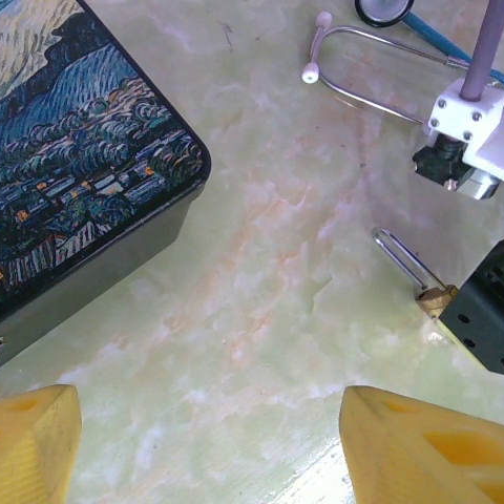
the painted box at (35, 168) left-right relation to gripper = left
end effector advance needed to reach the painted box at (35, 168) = 8 centimetres
